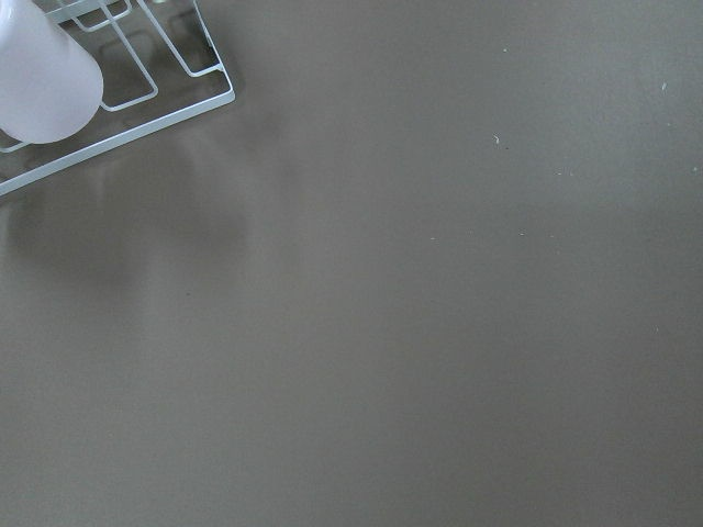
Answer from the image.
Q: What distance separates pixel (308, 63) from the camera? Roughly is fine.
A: 18 in, roughly.
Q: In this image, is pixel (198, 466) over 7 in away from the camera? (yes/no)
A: Yes.
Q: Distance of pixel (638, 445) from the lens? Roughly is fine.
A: Around 16 in.
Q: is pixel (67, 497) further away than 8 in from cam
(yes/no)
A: Yes.
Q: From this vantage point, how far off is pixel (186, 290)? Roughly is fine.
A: Roughly 16 in from the viewpoint.
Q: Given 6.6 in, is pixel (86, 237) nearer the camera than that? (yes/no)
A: No.
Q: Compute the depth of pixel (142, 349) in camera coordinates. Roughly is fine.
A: About 16 in.
